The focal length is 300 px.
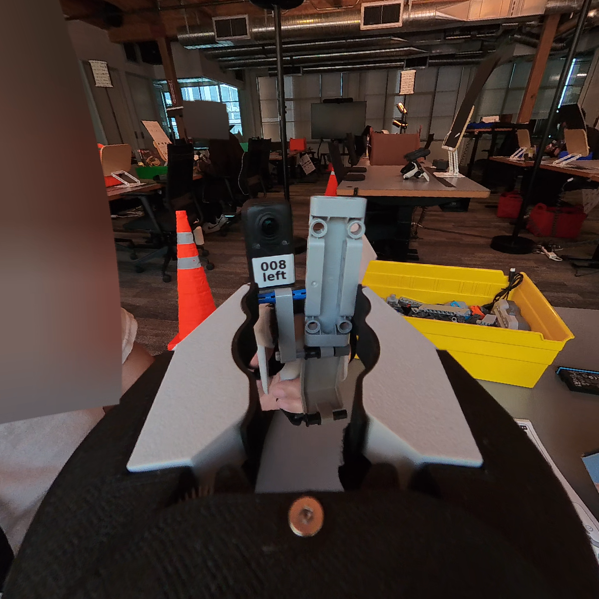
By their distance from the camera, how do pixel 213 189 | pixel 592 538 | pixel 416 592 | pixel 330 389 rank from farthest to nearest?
pixel 213 189, pixel 592 538, pixel 330 389, pixel 416 592

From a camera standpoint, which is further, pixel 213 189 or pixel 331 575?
pixel 213 189

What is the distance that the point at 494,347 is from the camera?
1.308ft

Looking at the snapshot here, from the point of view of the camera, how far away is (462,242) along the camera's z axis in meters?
3.184

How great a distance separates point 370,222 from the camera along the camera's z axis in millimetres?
1906

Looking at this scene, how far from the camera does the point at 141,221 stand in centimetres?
250.2

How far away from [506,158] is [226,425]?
15.928 feet

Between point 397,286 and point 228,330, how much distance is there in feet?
1.829

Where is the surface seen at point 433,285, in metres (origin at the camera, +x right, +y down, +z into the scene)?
(0.270, -0.027, 0.585)

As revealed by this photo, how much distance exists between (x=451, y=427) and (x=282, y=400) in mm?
197

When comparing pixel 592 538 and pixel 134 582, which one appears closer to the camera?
pixel 134 582

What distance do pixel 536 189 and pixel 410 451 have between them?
13.832 feet

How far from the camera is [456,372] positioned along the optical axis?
0.081 meters

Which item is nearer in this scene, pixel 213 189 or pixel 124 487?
pixel 124 487

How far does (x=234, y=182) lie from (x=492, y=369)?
340.4 centimetres

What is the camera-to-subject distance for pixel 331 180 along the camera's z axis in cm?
275.7

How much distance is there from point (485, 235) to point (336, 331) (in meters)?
3.910

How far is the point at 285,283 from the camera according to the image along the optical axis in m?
0.293

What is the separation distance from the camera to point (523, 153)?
366.3 centimetres

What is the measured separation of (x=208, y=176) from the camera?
3335mm

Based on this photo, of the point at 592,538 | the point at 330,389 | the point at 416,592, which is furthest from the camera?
the point at 592,538

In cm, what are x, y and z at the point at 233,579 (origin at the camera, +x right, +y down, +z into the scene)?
(-0.9, 4.1, 4.2)

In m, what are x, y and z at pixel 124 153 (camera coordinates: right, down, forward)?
(-1.459, -1.219, 2.609)
